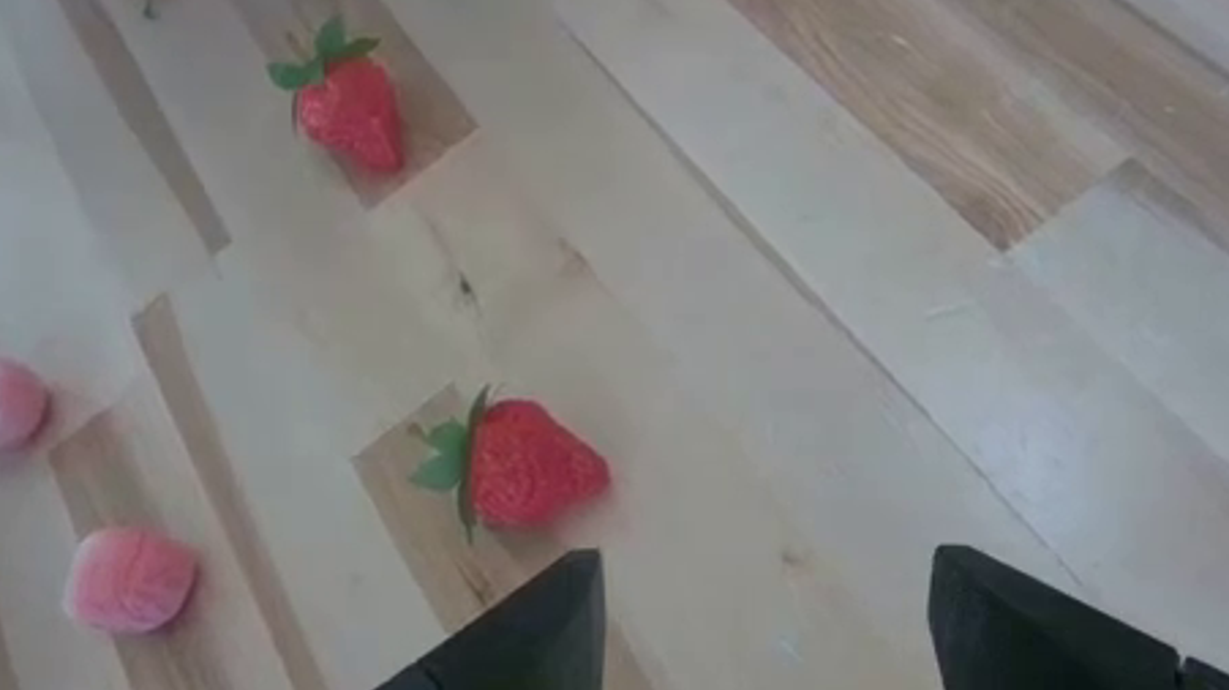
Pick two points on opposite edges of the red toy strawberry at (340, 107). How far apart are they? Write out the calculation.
True size ≈ 3.1 cm
Opposite edges: (303, 130), (387, 80)
Size in pixels = √((387 - 303)² + (130 - 80)²) = 98 px
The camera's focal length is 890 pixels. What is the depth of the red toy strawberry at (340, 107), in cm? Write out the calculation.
Depth = focal length · true size / size in pixels = 890 · 3.1 / 98 = 28.2 cm
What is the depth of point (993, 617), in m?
0.087
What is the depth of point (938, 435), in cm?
22.1
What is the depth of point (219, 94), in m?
0.325
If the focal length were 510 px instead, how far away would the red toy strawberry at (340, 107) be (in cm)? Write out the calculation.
Depth = focal length · true size / size in pixels = 510 · 3.1 / 98 = 16.1 cm
